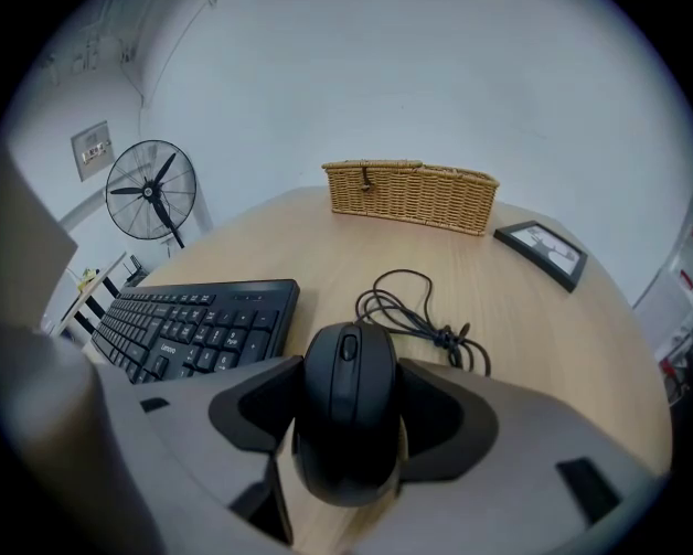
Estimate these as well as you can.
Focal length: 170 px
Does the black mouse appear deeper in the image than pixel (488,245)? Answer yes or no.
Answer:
no
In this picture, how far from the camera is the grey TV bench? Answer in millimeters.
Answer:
no grey TV bench visible
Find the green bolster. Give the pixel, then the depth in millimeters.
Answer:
not visible
